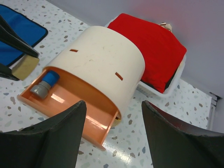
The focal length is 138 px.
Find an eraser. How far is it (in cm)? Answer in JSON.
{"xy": [25, 67], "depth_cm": 15.1}
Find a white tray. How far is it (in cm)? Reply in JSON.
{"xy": [175, 82], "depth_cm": 49.9}
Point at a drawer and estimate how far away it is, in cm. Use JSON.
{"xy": [70, 101], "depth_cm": 31.1}
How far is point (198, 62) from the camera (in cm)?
59.0
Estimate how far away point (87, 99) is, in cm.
32.1
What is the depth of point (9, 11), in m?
0.61
